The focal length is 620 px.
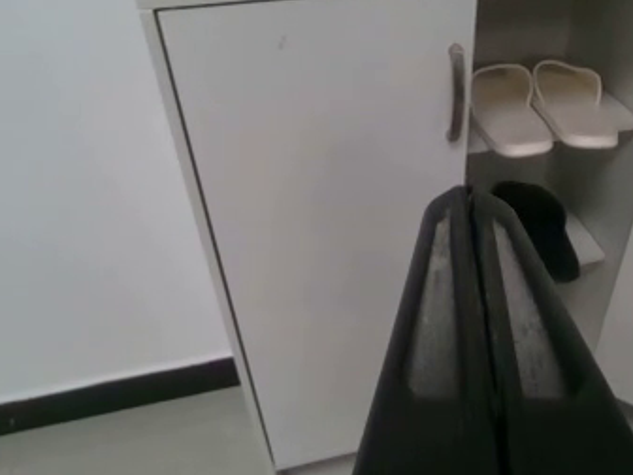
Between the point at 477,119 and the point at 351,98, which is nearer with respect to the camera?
the point at 351,98

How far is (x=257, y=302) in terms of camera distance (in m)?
0.581

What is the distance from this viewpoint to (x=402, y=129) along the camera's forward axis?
1.625 feet

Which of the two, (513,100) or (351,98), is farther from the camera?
(513,100)

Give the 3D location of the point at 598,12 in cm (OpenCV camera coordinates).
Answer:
(32.3, -26.0, 67.1)

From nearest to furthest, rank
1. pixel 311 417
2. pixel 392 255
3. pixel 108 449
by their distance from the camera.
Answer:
pixel 392 255, pixel 311 417, pixel 108 449

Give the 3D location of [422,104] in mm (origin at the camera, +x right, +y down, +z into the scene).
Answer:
(85, -105, 483)

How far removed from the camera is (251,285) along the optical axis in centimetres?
56.6

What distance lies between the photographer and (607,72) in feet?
2.184

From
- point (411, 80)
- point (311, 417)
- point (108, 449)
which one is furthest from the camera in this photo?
point (108, 449)

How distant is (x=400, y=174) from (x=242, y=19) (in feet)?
0.590

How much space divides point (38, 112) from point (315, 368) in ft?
1.335

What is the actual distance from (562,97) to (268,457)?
20.71 inches

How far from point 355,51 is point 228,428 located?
70.6 cm

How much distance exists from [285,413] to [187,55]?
416 millimetres

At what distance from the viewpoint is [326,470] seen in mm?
885

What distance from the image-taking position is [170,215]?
82.9 centimetres

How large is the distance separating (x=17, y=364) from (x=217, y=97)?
2.193ft

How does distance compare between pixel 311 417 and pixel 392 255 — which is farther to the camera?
pixel 311 417

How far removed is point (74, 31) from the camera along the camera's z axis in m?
0.677

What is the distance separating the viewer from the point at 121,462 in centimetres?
96.7

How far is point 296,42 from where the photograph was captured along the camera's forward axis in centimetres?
43.7

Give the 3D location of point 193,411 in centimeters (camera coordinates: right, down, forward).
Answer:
(-18.7, 27.2, 101.4)
